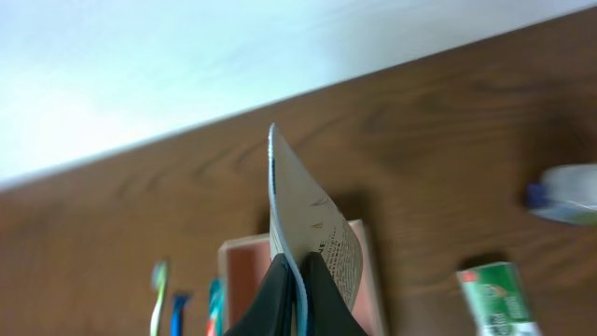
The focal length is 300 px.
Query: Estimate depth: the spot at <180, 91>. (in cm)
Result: Roughly 49.9 cm.
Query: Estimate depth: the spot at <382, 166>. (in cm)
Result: Roughly 46.3 cm.
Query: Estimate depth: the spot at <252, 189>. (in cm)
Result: Roughly 53.2 cm.
